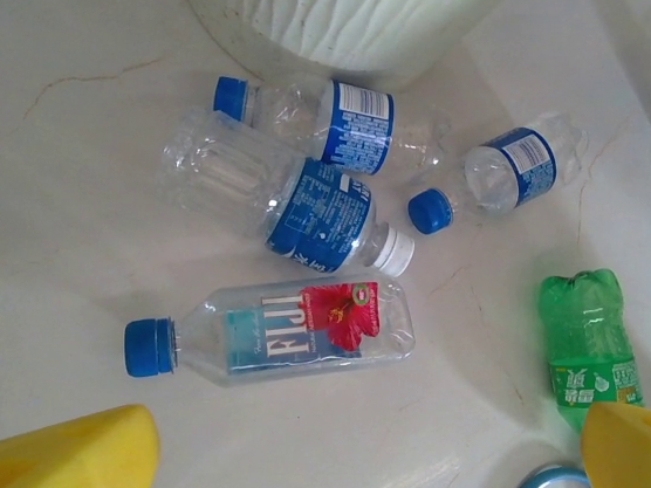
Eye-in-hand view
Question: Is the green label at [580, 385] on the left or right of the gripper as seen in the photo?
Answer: right

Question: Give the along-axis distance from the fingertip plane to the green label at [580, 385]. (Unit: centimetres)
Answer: 19.4

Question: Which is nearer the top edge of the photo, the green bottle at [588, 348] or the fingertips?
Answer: the green bottle at [588, 348]

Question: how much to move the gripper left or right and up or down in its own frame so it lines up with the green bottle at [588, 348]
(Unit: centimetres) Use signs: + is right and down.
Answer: +16.3, +13.4

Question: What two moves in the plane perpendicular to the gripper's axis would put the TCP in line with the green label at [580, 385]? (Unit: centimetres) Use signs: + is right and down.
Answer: +15.8, +15.9

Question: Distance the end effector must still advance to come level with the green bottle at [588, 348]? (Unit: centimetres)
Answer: 20.6

